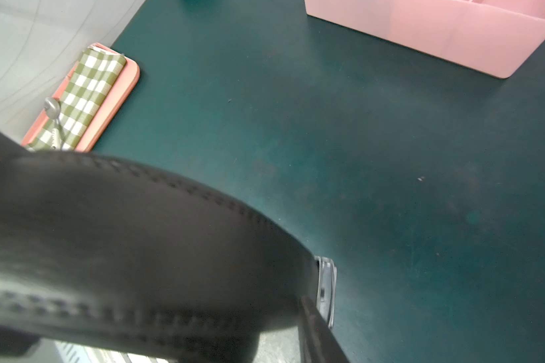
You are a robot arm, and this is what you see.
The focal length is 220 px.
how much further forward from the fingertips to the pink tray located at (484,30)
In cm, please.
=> 23.2 cm
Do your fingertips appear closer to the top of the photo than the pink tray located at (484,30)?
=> no
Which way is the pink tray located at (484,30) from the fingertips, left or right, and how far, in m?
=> 0.253 m right
